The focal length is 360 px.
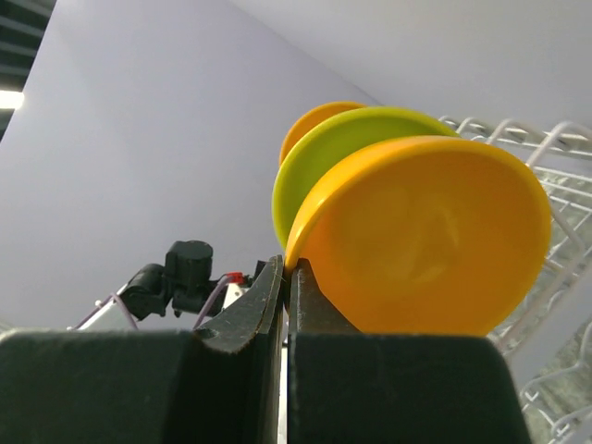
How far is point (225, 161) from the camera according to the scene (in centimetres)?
89.7

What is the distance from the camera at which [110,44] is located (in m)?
0.813

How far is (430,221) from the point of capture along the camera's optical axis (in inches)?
6.78

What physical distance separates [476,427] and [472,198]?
145 millimetres

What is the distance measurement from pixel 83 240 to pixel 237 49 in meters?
0.617

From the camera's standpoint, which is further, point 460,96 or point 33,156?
point 33,156

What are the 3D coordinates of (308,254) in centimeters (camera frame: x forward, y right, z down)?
(16.7, 0.2, 1.6)

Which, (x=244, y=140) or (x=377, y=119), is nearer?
(x=377, y=119)

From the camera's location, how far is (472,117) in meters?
0.534

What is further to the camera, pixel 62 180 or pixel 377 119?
pixel 62 180

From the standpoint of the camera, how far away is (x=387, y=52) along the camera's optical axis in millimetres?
513

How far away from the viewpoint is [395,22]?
0.417m

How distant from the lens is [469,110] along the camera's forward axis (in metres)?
0.520

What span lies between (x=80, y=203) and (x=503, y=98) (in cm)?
93.4

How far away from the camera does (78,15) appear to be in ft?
2.604

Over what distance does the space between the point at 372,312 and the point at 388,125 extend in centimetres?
10.0

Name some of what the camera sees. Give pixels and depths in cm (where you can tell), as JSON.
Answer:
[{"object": "orange bowl", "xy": [425, 236], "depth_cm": 17.5}, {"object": "lime bowl", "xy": [342, 149]}]

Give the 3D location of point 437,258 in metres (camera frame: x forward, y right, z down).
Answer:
(0.177, 0.065, 0.019)
